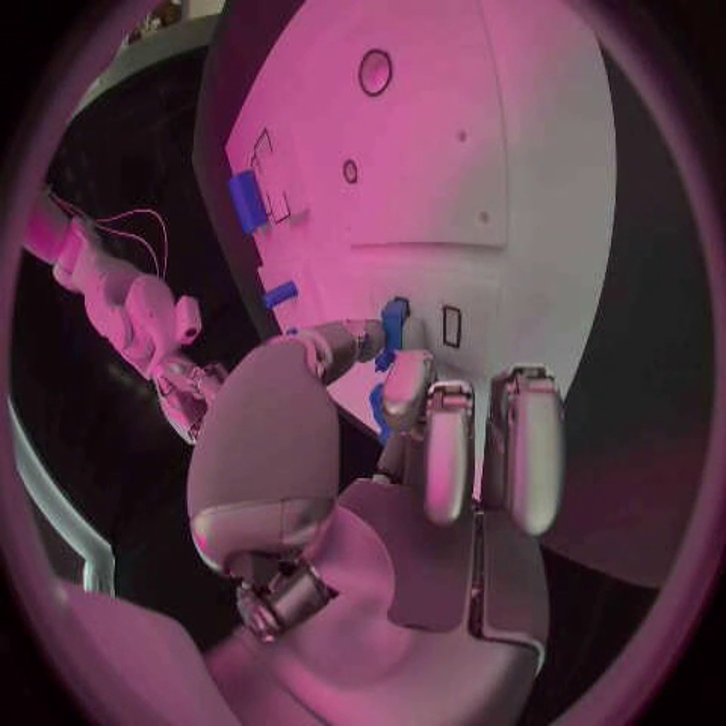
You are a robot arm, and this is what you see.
Range to the spot at pixel <386, 159>?
9.1 cm from the camera.
What's the spatial distance between the spot at pixel <313, 183> and the spot at pixel <386, 159>?
Straight line: 7.3 cm.
Distance of the spot at pixel <274, 201> from the lens?
Estimated at 15.8 cm.
